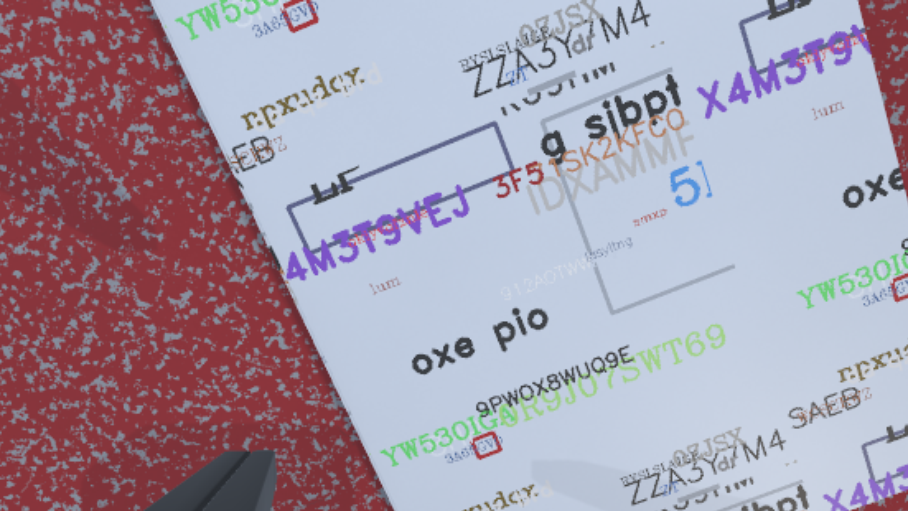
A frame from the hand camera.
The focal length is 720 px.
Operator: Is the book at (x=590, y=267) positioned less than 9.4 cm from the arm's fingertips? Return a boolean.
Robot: true
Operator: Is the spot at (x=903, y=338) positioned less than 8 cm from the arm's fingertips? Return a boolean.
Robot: false
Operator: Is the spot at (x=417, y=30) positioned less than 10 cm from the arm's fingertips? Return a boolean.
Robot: true
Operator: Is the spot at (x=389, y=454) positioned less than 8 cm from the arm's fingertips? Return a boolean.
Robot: true
